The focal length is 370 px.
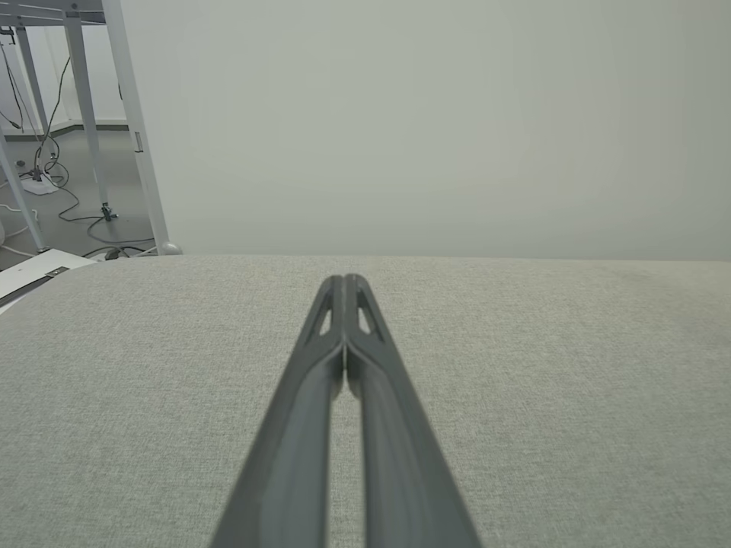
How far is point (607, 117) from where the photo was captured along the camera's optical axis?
55.1cm

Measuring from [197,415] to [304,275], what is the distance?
183mm

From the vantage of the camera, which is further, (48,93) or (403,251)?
(48,93)

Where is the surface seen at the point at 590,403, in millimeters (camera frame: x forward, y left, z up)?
(263, -150, -86)

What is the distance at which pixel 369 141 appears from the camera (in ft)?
1.836

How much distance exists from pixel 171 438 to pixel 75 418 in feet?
0.225

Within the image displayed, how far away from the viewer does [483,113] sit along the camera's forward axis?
0.542 meters

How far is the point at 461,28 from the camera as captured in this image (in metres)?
0.485

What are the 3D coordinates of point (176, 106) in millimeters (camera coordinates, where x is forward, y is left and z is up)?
(524, 284, 253)

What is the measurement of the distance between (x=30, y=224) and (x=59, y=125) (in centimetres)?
161.0

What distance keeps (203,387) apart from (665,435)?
299mm

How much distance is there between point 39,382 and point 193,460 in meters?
0.141

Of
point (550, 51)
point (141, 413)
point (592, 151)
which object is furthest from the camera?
point (592, 151)

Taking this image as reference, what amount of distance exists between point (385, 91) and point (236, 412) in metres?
0.466

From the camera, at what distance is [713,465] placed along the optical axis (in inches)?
9.12

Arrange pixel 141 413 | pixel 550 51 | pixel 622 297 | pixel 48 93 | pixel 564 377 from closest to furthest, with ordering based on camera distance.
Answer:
pixel 141 413 < pixel 564 377 < pixel 622 297 < pixel 550 51 < pixel 48 93

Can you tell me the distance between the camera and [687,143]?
57.4cm

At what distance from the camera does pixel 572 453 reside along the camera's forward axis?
231 mm

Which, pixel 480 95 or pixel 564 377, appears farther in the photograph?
pixel 480 95

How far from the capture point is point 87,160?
173.8cm

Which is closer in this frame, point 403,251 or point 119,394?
point 119,394

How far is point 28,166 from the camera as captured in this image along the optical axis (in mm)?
1554

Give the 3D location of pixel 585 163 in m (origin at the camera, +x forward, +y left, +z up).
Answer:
(0.586, -0.332, 0.169)
